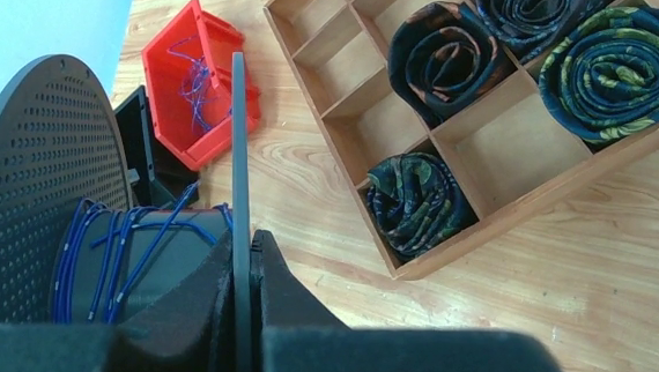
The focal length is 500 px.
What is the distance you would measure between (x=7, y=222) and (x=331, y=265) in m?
0.416

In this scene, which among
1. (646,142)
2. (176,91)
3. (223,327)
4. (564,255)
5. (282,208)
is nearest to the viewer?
(223,327)

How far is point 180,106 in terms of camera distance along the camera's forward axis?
648mm

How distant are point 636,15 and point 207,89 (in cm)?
47.7

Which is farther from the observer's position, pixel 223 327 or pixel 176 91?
pixel 176 91

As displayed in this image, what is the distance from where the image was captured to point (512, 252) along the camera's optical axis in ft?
1.386

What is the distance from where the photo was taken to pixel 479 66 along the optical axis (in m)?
0.399

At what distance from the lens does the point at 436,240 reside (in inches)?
16.23

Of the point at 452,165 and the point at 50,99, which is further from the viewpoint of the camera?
the point at 452,165

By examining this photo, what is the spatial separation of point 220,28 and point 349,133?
0.226 meters

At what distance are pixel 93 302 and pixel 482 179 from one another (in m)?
0.358

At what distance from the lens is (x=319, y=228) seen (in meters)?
0.535

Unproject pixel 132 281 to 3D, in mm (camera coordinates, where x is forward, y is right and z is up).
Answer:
(155, -64, -31)

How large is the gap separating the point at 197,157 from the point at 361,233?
0.242 metres

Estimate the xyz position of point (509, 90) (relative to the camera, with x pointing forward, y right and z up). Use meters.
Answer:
(0.409, 0.140, 0.075)

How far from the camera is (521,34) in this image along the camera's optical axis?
38.8cm

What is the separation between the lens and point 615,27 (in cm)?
35.9

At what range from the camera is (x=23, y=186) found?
0.410ft

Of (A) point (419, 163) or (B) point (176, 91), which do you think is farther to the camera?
(B) point (176, 91)

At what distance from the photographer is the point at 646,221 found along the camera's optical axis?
37.5 centimetres

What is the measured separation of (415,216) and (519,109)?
128 millimetres

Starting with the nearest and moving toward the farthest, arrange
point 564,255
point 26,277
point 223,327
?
1. point 223,327
2. point 26,277
3. point 564,255

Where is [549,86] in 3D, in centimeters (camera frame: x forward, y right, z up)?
(37.5, 15.6, 7.2)
